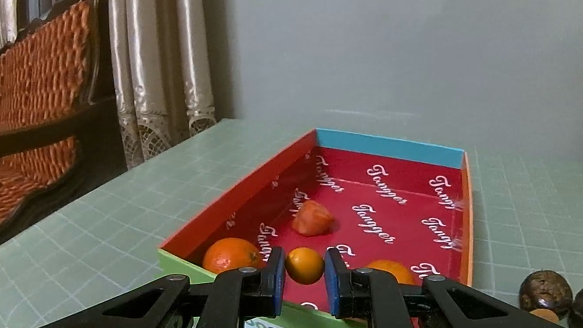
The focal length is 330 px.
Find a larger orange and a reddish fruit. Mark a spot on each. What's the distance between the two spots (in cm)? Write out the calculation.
Larger orange: at (229, 254), depth ≈ 19.2 cm
Reddish fruit: at (313, 219), depth ≈ 26.9 cm
Gap in the image plane ≈ 5.4 cm
Depth gap = 26.9 - 19.2 = 7.7 cm
Straight-line distance = √(gap in the image plane² + depth gap²) = √(5.4² + 7.7²) = 9.4 cm
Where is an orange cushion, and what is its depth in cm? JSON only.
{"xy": [38, 85], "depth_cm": 74.6}
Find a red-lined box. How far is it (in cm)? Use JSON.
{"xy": [239, 190], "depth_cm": 24.2}
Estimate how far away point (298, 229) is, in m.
0.274
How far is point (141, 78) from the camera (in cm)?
55.6
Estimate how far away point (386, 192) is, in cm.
33.6
